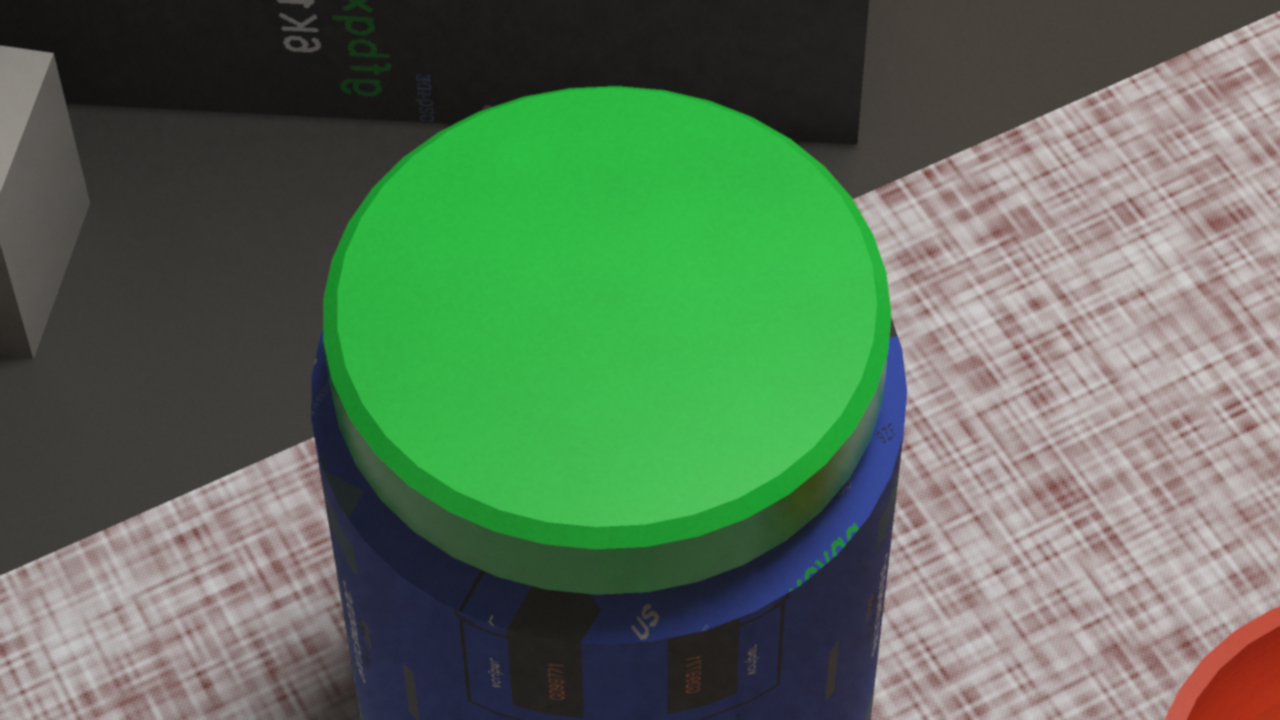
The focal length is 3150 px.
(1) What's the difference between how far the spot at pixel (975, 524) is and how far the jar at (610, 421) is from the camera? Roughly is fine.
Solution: 13 centimeters
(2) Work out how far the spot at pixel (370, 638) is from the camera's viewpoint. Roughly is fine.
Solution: 44 centimeters
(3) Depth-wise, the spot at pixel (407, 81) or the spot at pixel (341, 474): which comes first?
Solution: the spot at pixel (341, 474)
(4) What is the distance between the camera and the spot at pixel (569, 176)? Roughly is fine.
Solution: 42 centimeters
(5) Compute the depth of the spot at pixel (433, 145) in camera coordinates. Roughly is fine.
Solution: 42 centimeters
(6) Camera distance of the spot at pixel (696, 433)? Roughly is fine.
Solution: 40 centimeters
